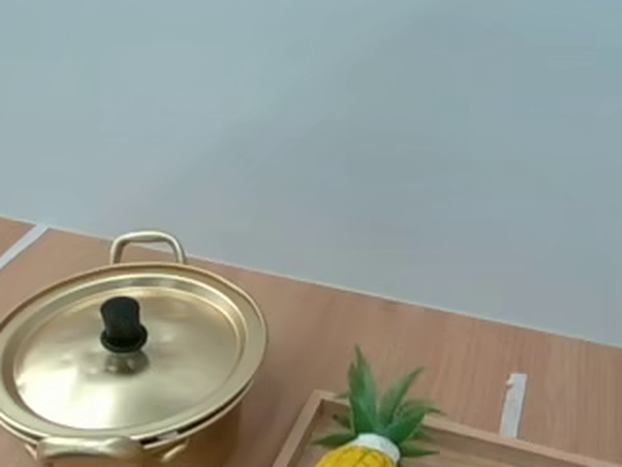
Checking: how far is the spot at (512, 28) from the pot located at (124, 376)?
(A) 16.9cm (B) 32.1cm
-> B
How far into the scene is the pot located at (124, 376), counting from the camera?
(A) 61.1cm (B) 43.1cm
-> B
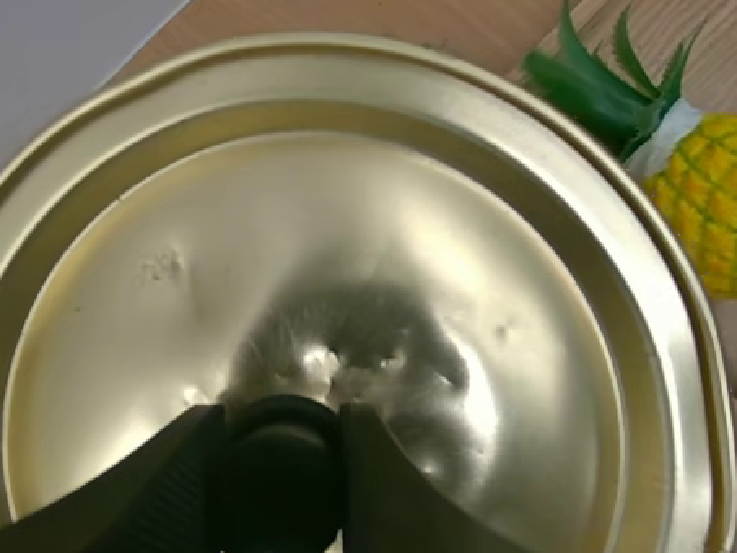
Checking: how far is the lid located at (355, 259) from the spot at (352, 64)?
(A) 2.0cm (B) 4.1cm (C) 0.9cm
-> B
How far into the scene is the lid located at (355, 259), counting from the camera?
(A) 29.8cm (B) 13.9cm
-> B
